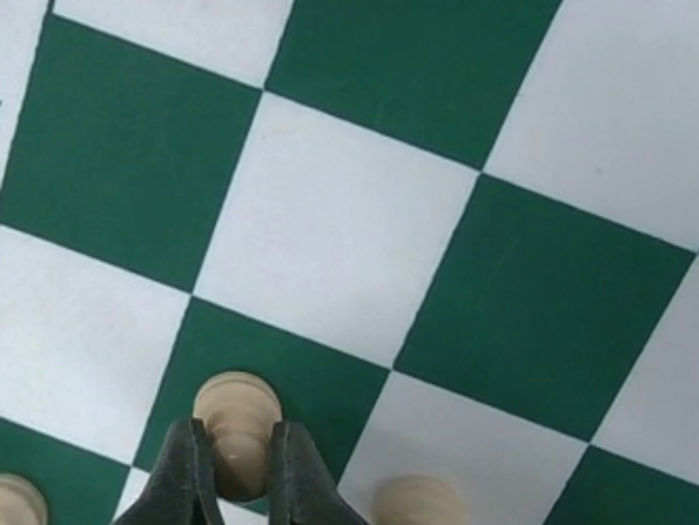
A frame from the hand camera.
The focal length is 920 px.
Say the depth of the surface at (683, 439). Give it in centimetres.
16.1 cm, roughly.
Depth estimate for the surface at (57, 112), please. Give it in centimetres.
Somewhere near 14.9 cm.
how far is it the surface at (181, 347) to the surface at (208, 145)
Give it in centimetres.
I get 3.6 cm.
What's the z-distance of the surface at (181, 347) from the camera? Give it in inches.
6.3 in from the camera.
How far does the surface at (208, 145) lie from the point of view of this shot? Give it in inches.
It's roughly 5.9 in from the lens.
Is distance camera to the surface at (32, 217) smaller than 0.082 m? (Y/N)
N
